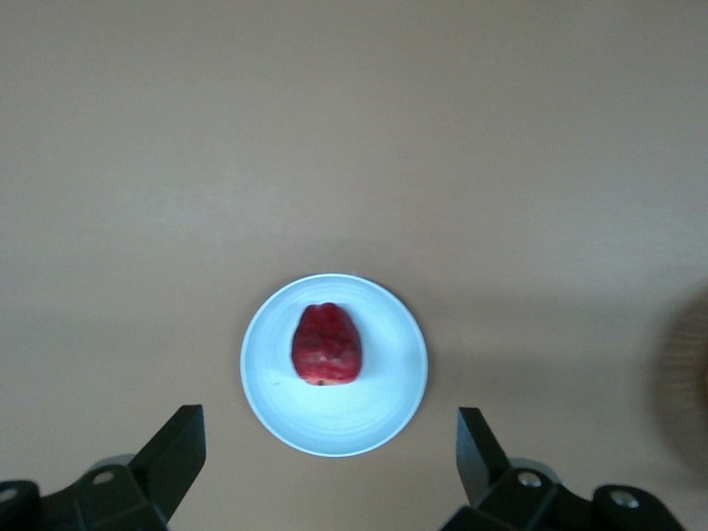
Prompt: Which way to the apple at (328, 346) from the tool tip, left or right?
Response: Left, no doubt.

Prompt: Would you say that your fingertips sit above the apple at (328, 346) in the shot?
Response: No.

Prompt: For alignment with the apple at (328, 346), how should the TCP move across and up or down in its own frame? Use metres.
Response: Shift 0.02 m to the left and 0.03 m down.

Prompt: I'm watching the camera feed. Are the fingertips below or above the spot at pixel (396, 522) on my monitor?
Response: The fingertips appear above the spot at pixel (396, 522) in the photo.

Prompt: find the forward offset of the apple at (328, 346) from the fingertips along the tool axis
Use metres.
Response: 0.24 m from the fingertips.

